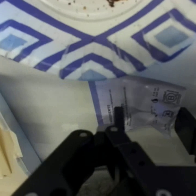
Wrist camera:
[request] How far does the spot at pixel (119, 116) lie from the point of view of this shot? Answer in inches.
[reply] Roughly 5.8in.
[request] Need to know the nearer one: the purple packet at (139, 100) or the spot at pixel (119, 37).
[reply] The spot at pixel (119, 37).
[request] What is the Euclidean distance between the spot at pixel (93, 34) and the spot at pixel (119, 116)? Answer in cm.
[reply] Roughly 6.0cm.
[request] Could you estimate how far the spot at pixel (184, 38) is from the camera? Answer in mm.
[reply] Roughly 99mm.
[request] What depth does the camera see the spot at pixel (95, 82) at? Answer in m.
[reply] Roughly 0.167m.
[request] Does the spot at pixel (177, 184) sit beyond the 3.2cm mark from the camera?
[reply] Yes.
